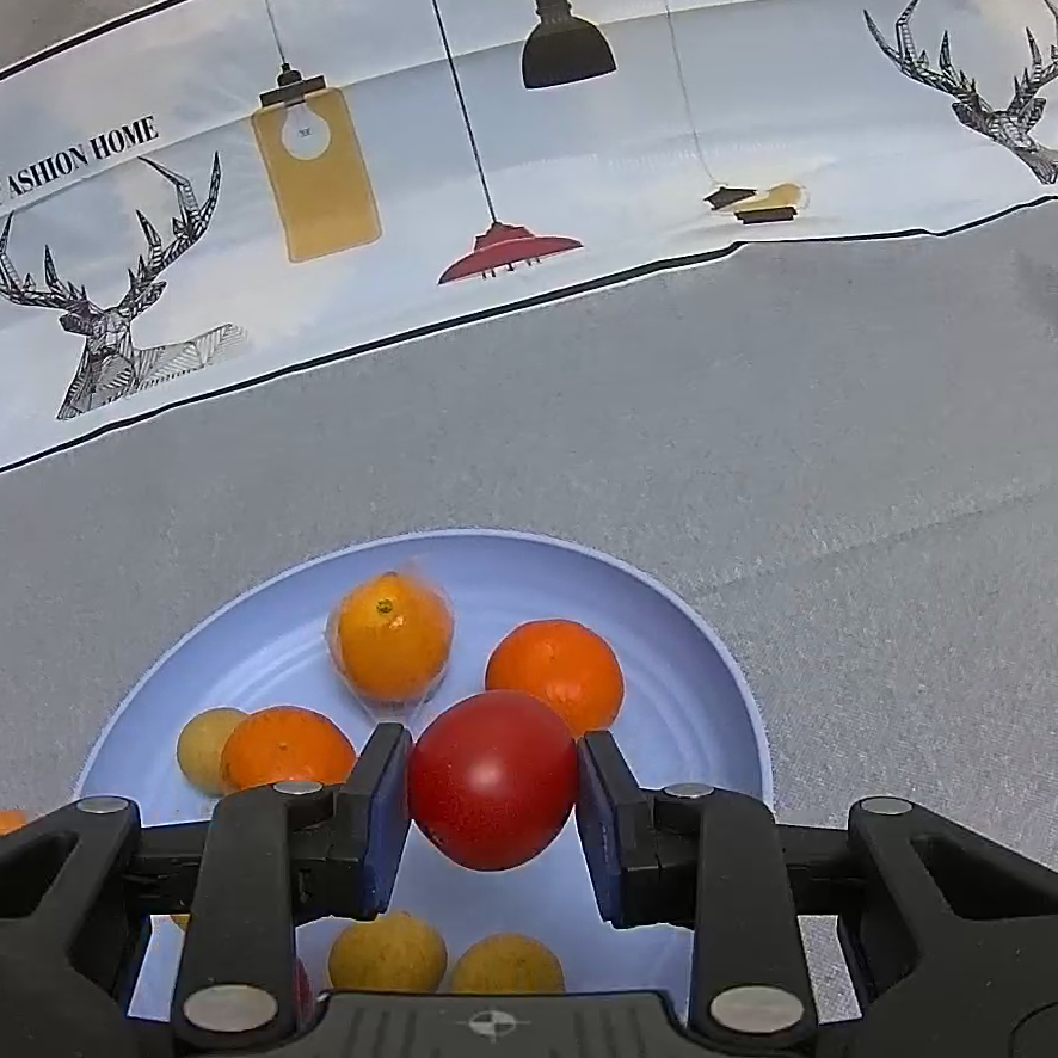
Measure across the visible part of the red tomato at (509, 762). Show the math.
Physical size ≈ 2.8 cm
Edge pixels: (431, 841), (558, 714)
Size in pixels = √((558 - 431)² + (841 - 714)²) = 180 px
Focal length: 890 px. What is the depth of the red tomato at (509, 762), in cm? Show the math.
Distance = focal length × physical size / size in pixels = 890 × 2.8 / 180 = 13.8 cm
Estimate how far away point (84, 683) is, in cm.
31.1
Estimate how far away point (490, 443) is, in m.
0.36
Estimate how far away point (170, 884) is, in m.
0.09
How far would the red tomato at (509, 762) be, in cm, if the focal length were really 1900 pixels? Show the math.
Distance = focal length × physical size / size in pixels = 1900 × 2.8 / 180 = 29.6 cm
